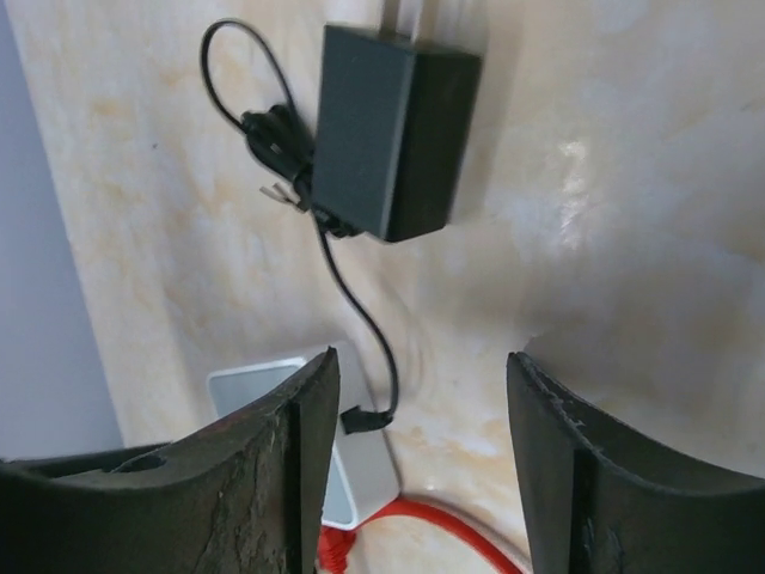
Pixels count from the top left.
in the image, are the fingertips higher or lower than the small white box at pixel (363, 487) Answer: higher
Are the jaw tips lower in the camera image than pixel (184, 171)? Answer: yes
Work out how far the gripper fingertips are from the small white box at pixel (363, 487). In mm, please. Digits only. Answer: 77
